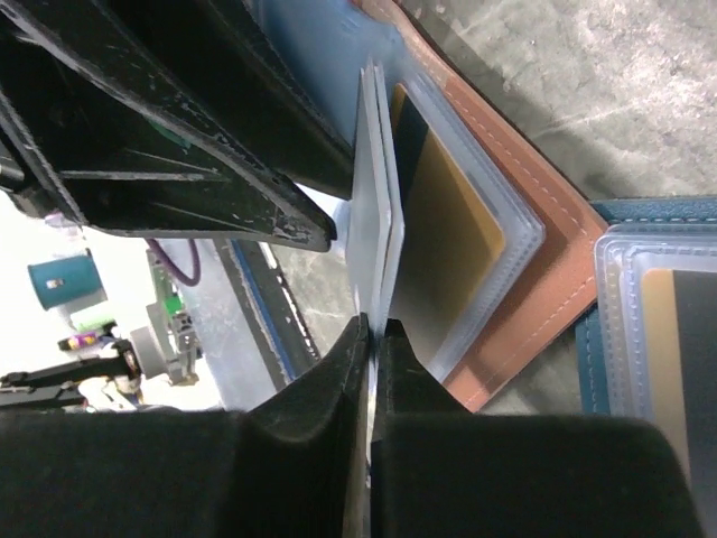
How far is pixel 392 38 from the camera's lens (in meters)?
0.136

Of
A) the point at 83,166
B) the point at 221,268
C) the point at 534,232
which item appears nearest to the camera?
the point at 534,232

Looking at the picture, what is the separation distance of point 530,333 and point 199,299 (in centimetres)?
54.9

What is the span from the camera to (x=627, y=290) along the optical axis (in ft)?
0.257

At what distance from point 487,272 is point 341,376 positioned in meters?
0.047

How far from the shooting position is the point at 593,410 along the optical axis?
10.7 centimetres

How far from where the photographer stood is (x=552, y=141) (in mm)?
102

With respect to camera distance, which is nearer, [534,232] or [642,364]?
[642,364]

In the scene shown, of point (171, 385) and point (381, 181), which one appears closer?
point (381, 181)

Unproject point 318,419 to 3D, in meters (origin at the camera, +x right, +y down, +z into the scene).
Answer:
(-0.006, 0.022, 0.073)

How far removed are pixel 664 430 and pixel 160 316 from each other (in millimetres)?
1035

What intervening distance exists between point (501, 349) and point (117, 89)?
11.7 centimetres

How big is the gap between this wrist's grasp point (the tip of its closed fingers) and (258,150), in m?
0.073

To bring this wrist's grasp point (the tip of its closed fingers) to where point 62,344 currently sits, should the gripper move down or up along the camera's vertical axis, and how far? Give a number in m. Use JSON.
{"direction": "down", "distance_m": 0.363}

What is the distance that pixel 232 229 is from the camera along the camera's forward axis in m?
0.159

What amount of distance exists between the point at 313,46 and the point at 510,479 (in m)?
0.167

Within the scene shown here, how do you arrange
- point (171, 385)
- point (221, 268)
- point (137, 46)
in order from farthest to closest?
point (171, 385) → point (221, 268) → point (137, 46)

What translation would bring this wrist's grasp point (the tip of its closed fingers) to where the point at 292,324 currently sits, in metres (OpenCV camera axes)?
(-0.047, 0.017, 0.162)

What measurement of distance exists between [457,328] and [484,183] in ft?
0.147

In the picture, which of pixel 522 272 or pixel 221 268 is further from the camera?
pixel 221 268

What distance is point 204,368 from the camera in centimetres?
102.1

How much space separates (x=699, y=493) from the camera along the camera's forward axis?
0.077m

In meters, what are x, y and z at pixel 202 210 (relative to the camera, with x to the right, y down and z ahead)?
(-0.050, -0.019, 0.162)

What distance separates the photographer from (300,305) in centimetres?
28.7

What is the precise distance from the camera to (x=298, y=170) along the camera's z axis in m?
0.167

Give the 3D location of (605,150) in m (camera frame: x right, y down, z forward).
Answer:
(0.049, -0.023, 0.091)

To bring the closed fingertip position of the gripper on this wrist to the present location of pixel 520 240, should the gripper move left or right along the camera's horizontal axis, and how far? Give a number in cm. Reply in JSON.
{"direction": "right", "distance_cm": 3.0}
